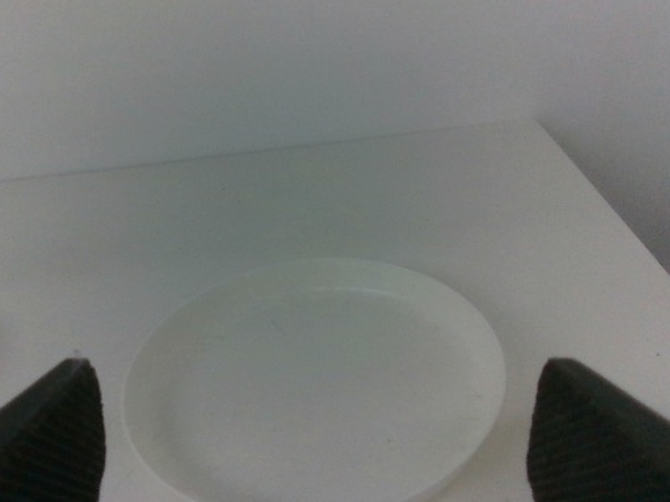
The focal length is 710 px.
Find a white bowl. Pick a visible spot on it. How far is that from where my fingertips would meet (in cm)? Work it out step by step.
Where the fingertips would meet: at (319, 412), depth ≈ 11.9 cm
White bowl: at (314, 377), depth ≈ 36.6 cm
Ahead = object depth − fingertip depth = 36.6 − 11.9 = 24.7 cm
Right of the fingertips ≈ 1.1 cm
Down from the fingertips ≈ 4.8 cm
Distance = √(ahead² + right² + down²) = √(24.7² + 1.1² + 4.8²) = 25.2 cm
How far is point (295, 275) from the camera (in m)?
0.43
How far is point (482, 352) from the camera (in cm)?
35.1
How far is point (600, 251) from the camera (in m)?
0.44
